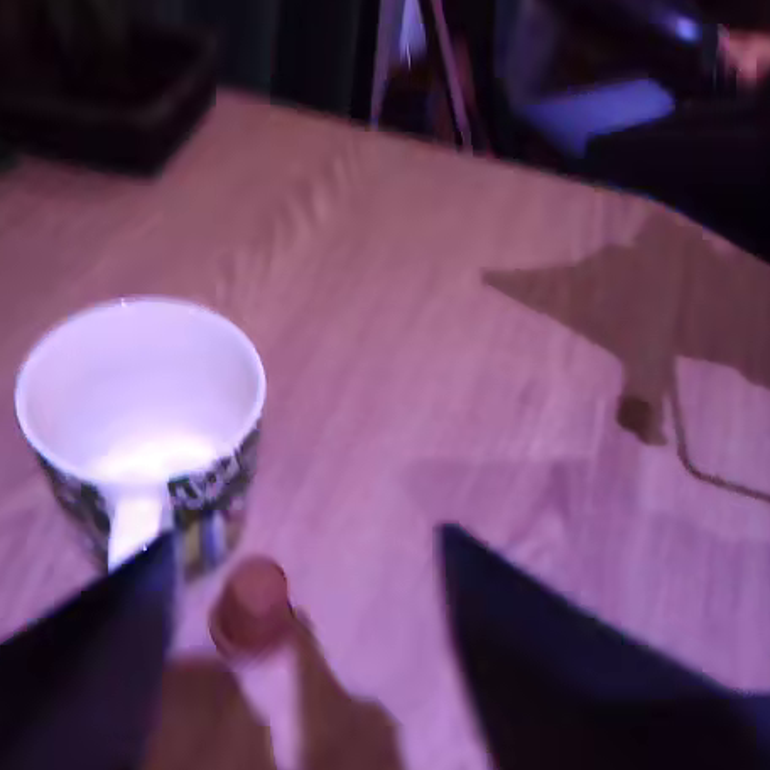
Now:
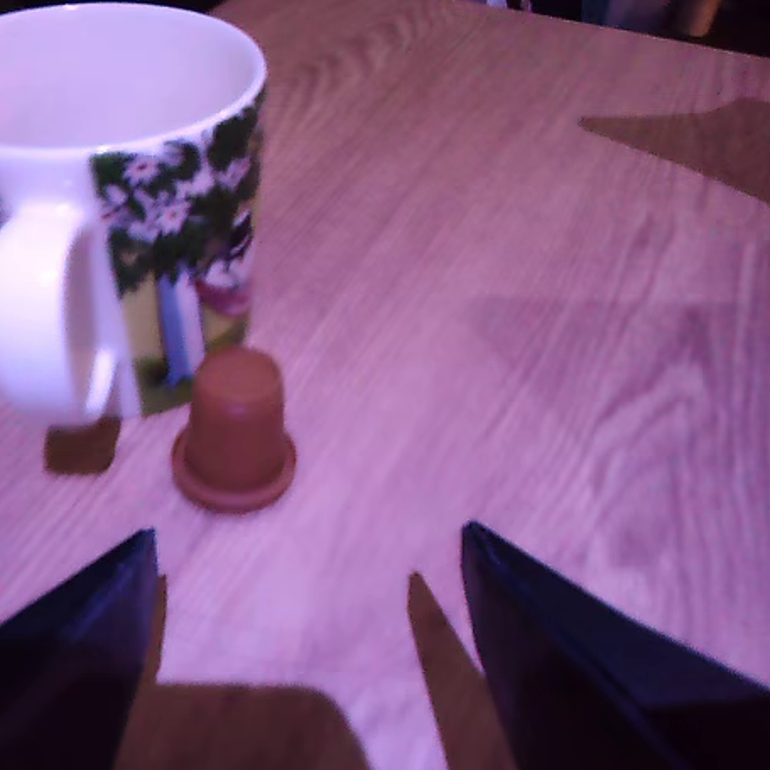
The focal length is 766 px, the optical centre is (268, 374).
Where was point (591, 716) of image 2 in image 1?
on the gripper
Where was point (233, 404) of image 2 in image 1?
[258, 606]
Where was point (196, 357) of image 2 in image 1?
[221, 550]
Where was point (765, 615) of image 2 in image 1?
hidden
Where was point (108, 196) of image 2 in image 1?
[176, 493]
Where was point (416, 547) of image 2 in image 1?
[377, 680]
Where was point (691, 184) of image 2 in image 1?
[562, 341]
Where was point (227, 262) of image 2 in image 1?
[242, 494]
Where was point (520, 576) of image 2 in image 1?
on the gripper
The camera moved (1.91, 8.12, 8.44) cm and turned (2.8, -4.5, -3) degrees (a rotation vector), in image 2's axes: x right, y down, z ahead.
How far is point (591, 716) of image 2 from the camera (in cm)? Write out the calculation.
Match in image 1: it moves with the camera, so can't triangulate
Depth by eye ≈ 8.6 cm
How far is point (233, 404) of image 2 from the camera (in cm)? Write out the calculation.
Match in image 1: (258, 606)
Lens distortion: small
With the camera's turn undone = (258, 606) rotated by (-2.8, 4.5, 3) degrees = (305, 649)
Disparity in y = 649 − 404 = 245 px
Pixels from centre = 649 − 374 = 275 px
Depth = (focal length × move down − pixels from centre × move ahead) / disparity = (766 × 8.12 − 275 × 8.44) / 245 = (6219.92 − 2321) / 245 = 3898.92 / 245 = 15.9 cm
